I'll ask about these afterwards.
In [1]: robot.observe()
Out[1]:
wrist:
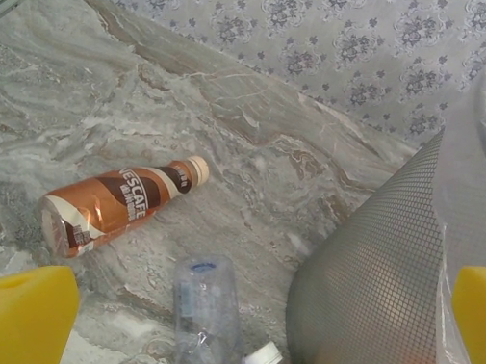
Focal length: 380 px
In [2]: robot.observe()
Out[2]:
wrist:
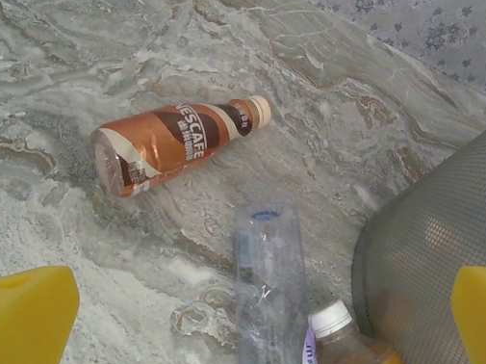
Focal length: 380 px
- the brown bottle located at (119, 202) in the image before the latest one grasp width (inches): 2.1
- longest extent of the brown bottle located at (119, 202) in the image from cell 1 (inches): 6.5
